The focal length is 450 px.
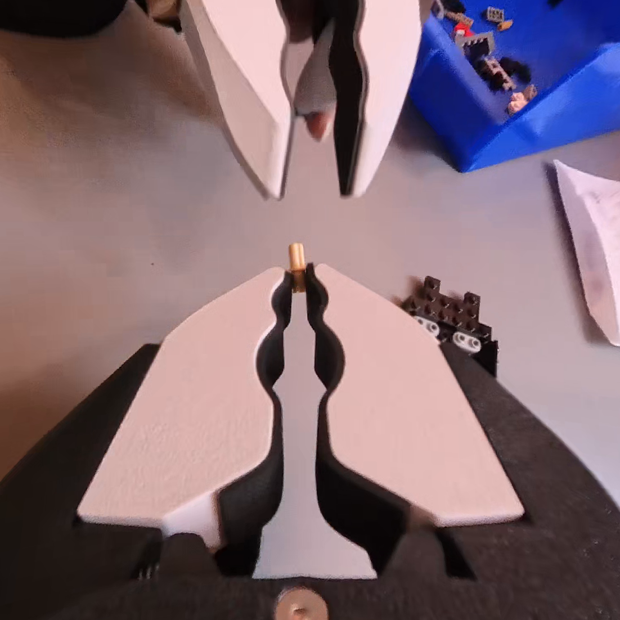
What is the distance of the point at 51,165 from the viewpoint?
20.9cm

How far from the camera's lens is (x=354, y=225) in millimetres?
250

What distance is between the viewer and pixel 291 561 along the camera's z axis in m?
0.174

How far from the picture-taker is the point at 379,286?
23.8 cm

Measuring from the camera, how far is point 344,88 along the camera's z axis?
140 millimetres

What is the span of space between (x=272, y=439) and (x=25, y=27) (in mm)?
272

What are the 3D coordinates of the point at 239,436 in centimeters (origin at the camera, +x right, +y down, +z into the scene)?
(-1.2, 2.1, 7.5)

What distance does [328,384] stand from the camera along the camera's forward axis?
0.105 metres

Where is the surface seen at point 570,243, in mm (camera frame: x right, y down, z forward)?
(170, -44, 297)

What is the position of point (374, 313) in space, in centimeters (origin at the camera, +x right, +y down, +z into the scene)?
(1.5, 0.1, 10.6)

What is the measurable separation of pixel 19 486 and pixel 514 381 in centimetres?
22.9

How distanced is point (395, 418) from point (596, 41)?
0.501m

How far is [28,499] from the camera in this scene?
6.6cm

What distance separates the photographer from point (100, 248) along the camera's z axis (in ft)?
0.658

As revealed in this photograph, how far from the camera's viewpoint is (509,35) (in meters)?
0.378
